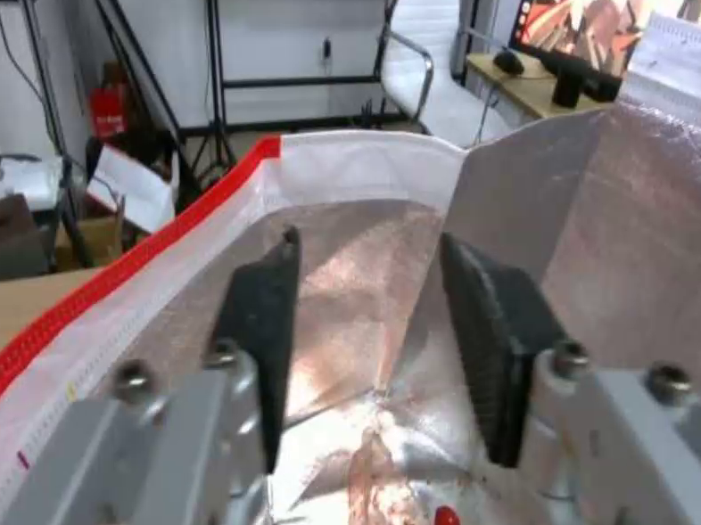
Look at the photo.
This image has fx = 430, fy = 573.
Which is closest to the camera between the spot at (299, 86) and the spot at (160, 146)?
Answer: spot at (160, 146)
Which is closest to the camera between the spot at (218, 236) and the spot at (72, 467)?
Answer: spot at (72, 467)
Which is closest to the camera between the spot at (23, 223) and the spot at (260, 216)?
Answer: spot at (260, 216)
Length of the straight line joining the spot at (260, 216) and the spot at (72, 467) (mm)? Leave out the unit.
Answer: 131
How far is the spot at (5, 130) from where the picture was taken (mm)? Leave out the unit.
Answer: 1381
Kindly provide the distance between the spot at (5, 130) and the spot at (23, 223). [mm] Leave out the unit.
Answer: 779
